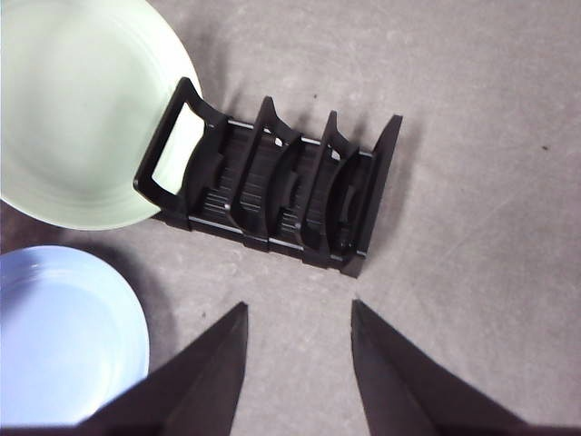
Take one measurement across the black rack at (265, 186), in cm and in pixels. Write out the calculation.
Real size ≈ 18.3 cm
Edge pixels: (153, 137), (380, 197)
Size in the image = √((380 - 153)² + (197 - 137)²) = 235 px
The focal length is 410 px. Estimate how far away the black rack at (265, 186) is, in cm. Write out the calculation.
Depth = focal length × real size / size in the image = 410 × 18.3 / 235 = 31.9 cm
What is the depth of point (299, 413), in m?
0.325
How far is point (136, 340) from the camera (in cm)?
34.3
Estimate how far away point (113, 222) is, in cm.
32.9
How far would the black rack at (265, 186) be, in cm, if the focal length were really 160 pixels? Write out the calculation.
Depth = focal length × real size / size in the image = 160 × 18.3 / 235 = 12.5 cm
